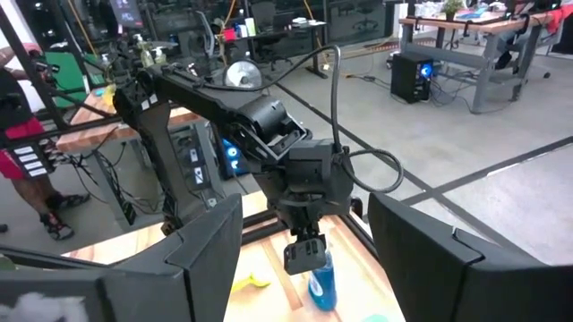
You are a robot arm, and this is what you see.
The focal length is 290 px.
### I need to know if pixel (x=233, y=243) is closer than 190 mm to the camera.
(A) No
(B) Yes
B

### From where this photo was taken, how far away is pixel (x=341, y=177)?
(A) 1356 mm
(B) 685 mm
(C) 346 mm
C

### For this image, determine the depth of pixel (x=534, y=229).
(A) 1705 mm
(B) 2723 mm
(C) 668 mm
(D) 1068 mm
A

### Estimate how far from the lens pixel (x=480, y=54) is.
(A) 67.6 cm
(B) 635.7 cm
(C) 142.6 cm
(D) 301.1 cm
D

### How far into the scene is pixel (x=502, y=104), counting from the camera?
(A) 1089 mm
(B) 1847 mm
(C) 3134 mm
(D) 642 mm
C

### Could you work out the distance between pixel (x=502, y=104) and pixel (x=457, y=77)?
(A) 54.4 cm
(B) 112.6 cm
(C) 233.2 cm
A

